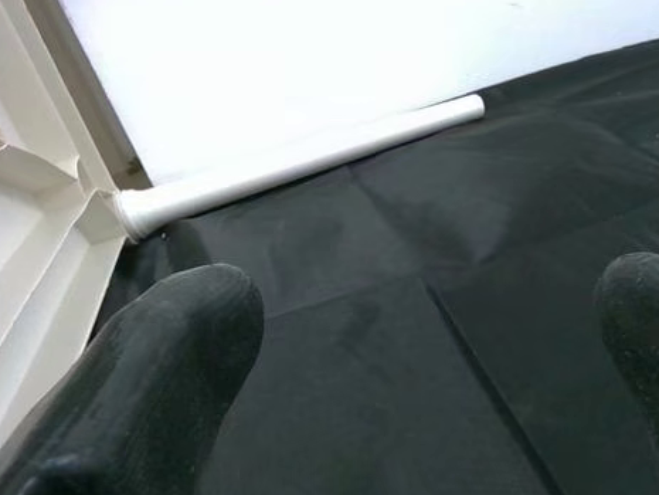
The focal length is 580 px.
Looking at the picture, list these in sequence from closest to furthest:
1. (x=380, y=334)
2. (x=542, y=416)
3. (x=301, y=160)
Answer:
(x=542, y=416), (x=380, y=334), (x=301, y=160)

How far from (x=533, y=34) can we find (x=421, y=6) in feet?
0.450

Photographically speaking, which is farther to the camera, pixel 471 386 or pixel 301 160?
pixel 301 160

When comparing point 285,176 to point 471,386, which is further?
point 285,176

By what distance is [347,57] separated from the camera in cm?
61.3

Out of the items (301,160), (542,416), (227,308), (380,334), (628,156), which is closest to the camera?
(227,308)

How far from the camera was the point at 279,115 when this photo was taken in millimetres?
628

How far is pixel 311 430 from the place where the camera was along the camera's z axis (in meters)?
0.271

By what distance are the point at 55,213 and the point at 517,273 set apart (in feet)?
1.057

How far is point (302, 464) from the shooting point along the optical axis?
255 millimetres

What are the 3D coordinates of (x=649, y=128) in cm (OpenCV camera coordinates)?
(26.4, -9.9, 45.1)

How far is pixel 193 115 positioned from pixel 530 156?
347 mm

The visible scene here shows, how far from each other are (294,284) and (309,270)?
0.74 inches

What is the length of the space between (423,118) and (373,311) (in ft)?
1.015

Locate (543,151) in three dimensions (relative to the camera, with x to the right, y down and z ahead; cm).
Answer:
(18.4, -8.3, 47.9)

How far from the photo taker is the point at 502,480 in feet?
0.705

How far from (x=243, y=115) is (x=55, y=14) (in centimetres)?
19.3

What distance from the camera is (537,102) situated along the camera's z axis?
0.579m

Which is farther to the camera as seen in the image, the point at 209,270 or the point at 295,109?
the point at 295,109

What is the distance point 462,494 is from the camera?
215 millimetres

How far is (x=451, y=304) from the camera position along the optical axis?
1.075ft

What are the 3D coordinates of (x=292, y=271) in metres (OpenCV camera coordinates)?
(-0.026, 0.017, 0.423)

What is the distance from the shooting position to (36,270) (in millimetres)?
356
